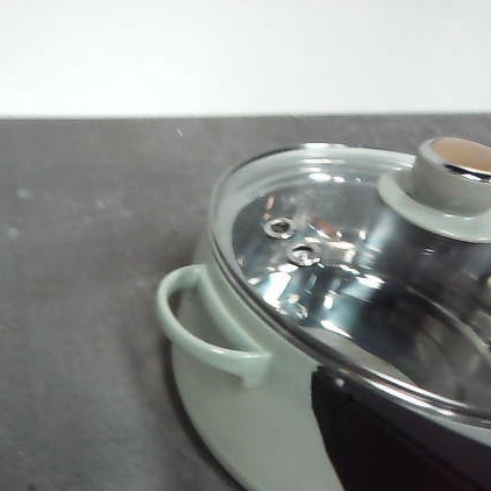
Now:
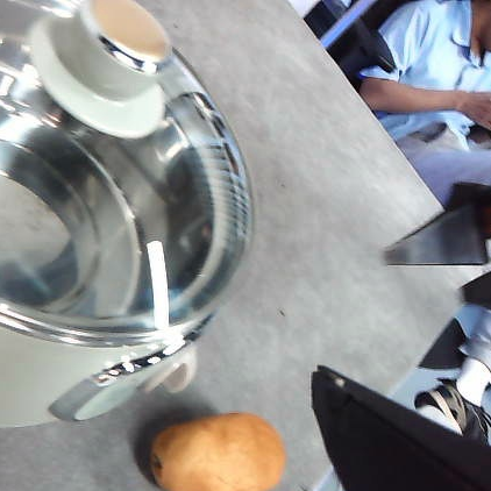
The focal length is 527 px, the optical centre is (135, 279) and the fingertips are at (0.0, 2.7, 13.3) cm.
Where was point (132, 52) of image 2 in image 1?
[477, 170]
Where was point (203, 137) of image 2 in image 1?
out of view
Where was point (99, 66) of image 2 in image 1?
[447, 188]
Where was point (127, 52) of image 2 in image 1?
[473, 170]
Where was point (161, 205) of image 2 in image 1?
out of view
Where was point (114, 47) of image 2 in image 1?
[460, 169]
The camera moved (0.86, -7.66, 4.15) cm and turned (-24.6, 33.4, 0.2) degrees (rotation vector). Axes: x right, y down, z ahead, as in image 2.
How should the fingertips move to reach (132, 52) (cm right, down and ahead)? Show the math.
In image 1: (477, 170)
Lens distortion: small
Corrected for the turn = (477, 170) rotated by (24.6, -33.4, -0.2) degrees = (152, -64)
Disparity in y = -64 - 52 = -116 px
Pixels from centre = -64 - 279 = -343 px
Depth = (focal length · move down - pixels from centre · move ahead) / disparity = (527 · (-7.66) - (-343) · 4.15) / (-116) = (-4036.82 - (-1423.45)) / (-116) = -2613.37 / (-116) = 22.5 cm
Right of the camera = (x - centre x) · depth / focal length = (132 - 135) · 22.5 / 527 = -0.1 cm
Down from the camera = (y - centre y) · depth / focal length = (52 - 279) · 22.5 / 527 = -9.7 cm
Offset = (right, down, depth) - fingertips = (-0.1, -9.7, 22.5) - (0.0, 2.7, 13.3) = (-0.1, -12.4, 9.2) cm
Would the fingertips close on that exact spot? no
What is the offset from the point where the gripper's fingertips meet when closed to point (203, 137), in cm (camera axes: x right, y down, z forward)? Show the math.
In image 1: out of view, so can't triangulate
Estimated depth ≈ 34.0 cm
Right of the camera = (x - centre x) · depth / focal length = (203 - 135) · 34.0 / 527 = 4.4 cm
Down from the camera = (y - centre y) · depth / focal length = (137 - 279) · 34.0 / 527 = -9.2 cm
Offset = (right, down, depth) - fingertips = (4.4, -9.2, 34.0) - (0.0, 2.7, 13.3) = (4.4, -11.9, 20.7) cm
Would the fingertips close on that exact spot? no
